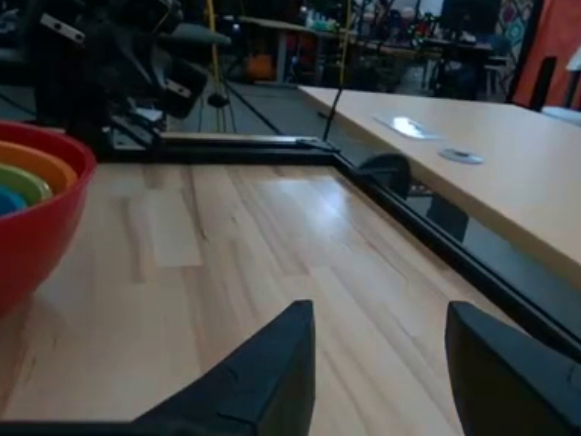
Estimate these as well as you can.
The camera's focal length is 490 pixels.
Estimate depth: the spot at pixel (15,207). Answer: around 14.7 in
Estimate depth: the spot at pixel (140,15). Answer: around 20.9 in
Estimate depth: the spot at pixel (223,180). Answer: around 27.5 in
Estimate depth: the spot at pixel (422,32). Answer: around 178.7 in
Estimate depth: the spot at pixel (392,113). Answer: around 44.1 in
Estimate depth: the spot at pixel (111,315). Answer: around 15.1 in
